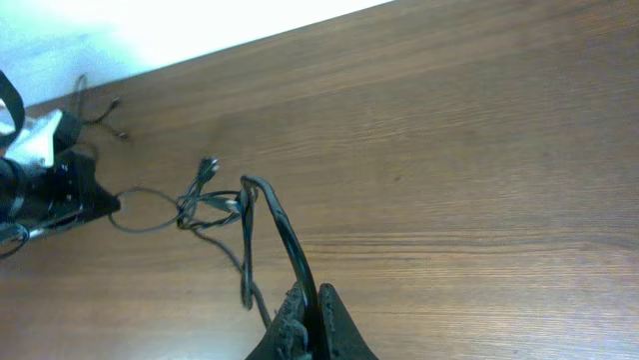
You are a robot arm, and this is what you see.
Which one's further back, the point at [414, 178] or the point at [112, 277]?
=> point at [112, 277]
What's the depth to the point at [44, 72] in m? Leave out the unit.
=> 0.699
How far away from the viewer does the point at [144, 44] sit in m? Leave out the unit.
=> 0.630
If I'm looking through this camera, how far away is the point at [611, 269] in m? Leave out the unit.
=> 0.355
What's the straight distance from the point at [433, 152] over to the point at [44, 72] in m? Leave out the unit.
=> 0.819
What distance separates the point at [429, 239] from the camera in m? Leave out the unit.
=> 0.426
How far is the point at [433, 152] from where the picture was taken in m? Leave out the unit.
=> 0.453
